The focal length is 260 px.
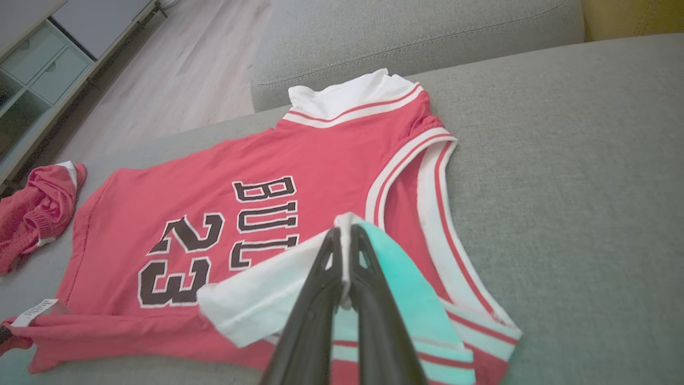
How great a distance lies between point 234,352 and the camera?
0.184m

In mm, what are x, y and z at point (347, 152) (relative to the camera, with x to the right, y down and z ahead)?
(5, -57, 245)

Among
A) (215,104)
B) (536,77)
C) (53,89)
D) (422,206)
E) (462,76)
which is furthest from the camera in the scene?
(53,89)

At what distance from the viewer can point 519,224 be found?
0.568ft

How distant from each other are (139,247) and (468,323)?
30.5cm

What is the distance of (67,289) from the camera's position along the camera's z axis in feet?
0.896

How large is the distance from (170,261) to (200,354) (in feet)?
0.317

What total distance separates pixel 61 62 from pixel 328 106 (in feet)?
7.757

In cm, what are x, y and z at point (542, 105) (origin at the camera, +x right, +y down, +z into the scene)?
(17.0, -9.1, 21.7)

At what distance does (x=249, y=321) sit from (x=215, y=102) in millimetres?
1331

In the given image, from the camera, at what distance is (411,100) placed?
24.8 centimetres

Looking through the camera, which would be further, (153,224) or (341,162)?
(153,224)

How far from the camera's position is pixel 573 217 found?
16.5 cm

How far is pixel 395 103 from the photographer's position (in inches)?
10.03

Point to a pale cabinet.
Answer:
[37,70]

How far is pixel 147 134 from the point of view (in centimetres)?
128.5

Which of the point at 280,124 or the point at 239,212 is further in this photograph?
the point at 280,124

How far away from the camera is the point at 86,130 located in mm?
1619
